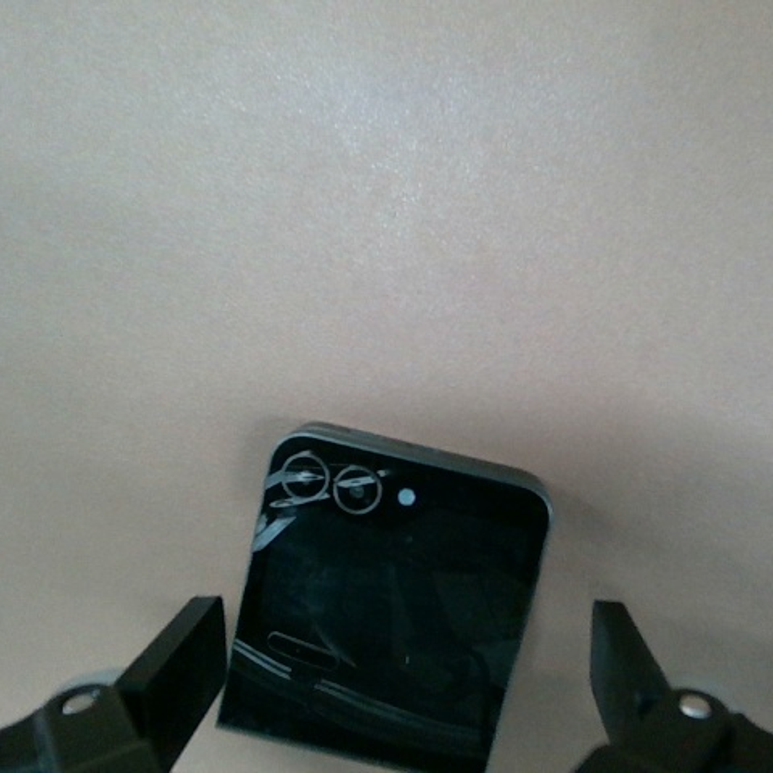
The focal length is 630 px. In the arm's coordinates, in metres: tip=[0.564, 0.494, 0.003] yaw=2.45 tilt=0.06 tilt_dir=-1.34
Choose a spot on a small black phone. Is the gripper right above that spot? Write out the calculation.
Small black phone: pixel (385, 603)
Going straight down, the gripper lands at: (413, 615)
Offset right in the image: about -0.006 m
Offset up in the image: about 0.008 m
Image right, in the arm's axes = (cos(yaw), sin(yaw)) = (cos(2.45), sin(2.45)) = (-0.770, 0.638)
Image up, in the arm's axes = (-sin(yaw), cos(yaw)) = (-0.638, -0.770)
Move = offset right * image right + offset up * image up = -0.006 * (-0.770, 0.638) + 0.008 * (-0.638, -0.770) = (0.000, -0.010) m
Goal = tip + move = (0.564, 0.494) + (0.000, -0.010) = (0.564, 0.484) m
Length of the move = sqrt(0.000^2 + (-0.010)^2) = 0.010 m
Lined up (within 0.02 m)? 0.010 < 0.02, so yes
